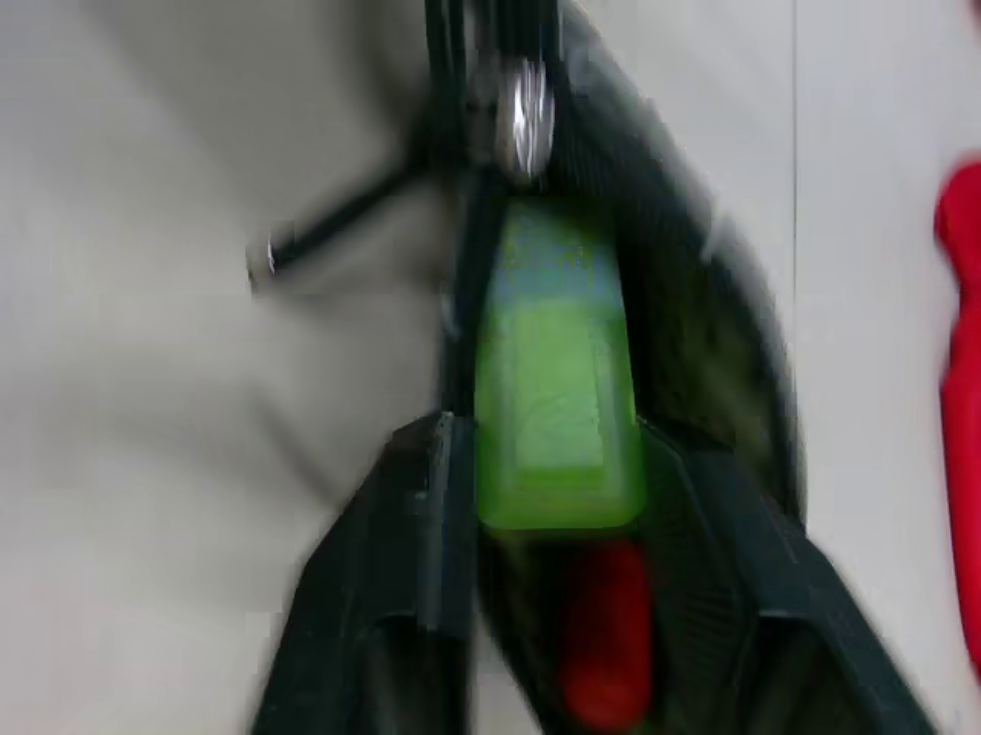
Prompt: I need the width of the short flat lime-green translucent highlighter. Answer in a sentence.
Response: The breadth of the short flat lime-green translucent highlighter is about 2.4 cm.

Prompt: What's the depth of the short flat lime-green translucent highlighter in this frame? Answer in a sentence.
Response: The camera's distance to the short flat lime-green translucent highlighter comes out to 9.1 cm.

